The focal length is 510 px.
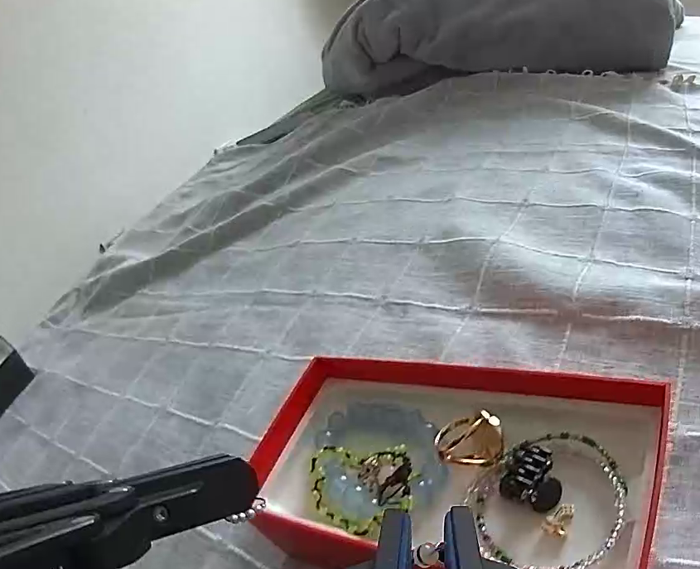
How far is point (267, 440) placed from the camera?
239 millimetres

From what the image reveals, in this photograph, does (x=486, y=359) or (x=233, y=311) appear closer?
(x=486, y=359)

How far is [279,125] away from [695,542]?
97.4cm

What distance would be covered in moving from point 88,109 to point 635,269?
1.46m

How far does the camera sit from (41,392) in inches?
20.14

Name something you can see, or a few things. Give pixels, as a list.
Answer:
- thin bead chain (249, 513)

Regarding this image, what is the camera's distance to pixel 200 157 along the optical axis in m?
1.61

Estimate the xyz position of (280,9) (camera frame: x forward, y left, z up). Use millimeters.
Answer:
(1790, 304, 1087)

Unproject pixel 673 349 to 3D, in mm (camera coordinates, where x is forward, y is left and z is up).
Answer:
(239, -175, -29)

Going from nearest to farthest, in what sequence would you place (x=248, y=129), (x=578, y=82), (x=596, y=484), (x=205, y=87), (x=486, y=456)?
1. (x=596, y=484)
2. (x=486, y=456)
3. (x=578, y=82)
4. (x=205, y=87)
5. (x=248, y=129)

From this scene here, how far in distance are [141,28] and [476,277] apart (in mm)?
1511

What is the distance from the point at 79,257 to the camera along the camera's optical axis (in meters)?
1.31

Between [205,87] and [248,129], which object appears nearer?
[205,87]

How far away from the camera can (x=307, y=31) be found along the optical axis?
6.254 ft

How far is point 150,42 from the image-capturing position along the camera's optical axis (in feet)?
4.61

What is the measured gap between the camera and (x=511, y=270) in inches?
13.35

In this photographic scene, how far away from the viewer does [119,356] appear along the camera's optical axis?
49.4cm

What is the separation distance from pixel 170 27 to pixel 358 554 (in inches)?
67.19
